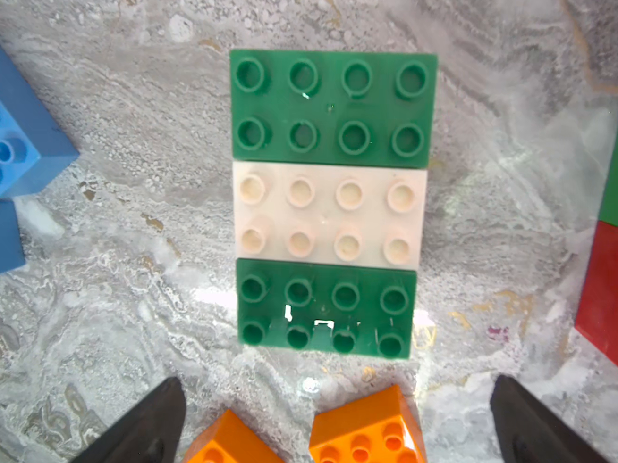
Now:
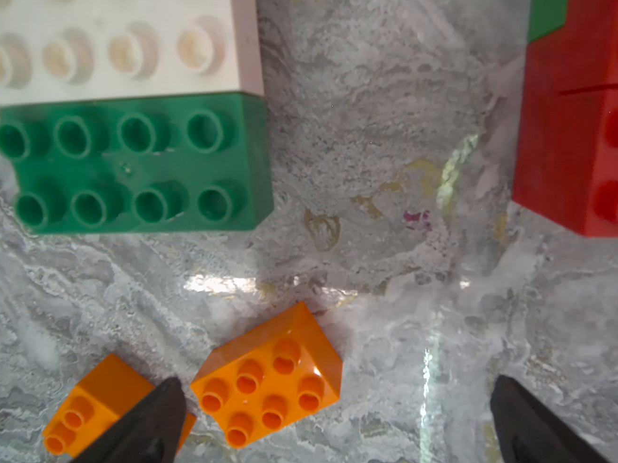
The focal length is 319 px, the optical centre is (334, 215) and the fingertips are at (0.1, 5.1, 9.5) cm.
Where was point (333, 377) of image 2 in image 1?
[423, 453]
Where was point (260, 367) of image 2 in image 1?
[370, 441]
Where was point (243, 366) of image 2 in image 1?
[356, 439]
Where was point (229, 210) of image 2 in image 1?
[401, 351]
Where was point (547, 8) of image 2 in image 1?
out of view
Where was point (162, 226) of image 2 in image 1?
[347, 353]
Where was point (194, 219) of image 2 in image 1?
[373, 353]
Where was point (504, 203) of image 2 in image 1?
[567, 329]
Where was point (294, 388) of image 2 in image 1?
[394, 460]
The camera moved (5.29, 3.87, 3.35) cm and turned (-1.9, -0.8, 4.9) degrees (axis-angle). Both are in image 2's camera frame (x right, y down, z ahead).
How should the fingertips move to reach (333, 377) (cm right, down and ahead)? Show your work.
Match in image 1: (423, 453)
Lens distortion: small
Without the rotation = (423, 453) rotated by (1.9, 0.8, -4.9) degrees = (445, 430)
Disparity in x = 445 - 333 = 112 px
Pixels from centre = 445 - 334 = 111 px
Depth = (focal length * move right - pixels from centre * move ahead) / disparity = (319 * 5.29 - 111 * 3.35) / 112 = (1687.51 - 371.85) / 112 = 1315.66 / 112 = 11.7 cm
Right of the camera: about -0.1 cm
Down from the camera: about 5.6 cm
Offset = (right, down, depth) - fingertips = (-0.1, 5.6, 11.7) - (0.1, 5.1, 9.5) = (-0.2, 0.5, 2.2) cm
Between the fingers? no
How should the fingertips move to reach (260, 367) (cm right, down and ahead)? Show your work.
Match in image 1: (370, 441)
Lens distortion: small
Without the rotation = (370, 441) rotated by (1.9, 0.8, -4.9) degrees = (392, 422)
Disparity in x = 392 - 260 = 132 px
Pixels from centre = 392 - 334 = 58 px
Depth = (focal length * move right - pixels from centre * move ahead) / disparity = (319 * 5.29 - 58 * 3.35) / 132 = (1687.51 - 194.3) / 132 = 1493.21 / 132 = 11.3 cm
Right of the camera: about -2.7 cm
Down from the camera: about 5.1 cm
Offset = (right, down, depth) - fingertips = (-2.7, 5.1, 11.3) - (0.1, 5.1, 9.5) = (-2.8, 0.0, 1.8) cm
Between the fingers? no
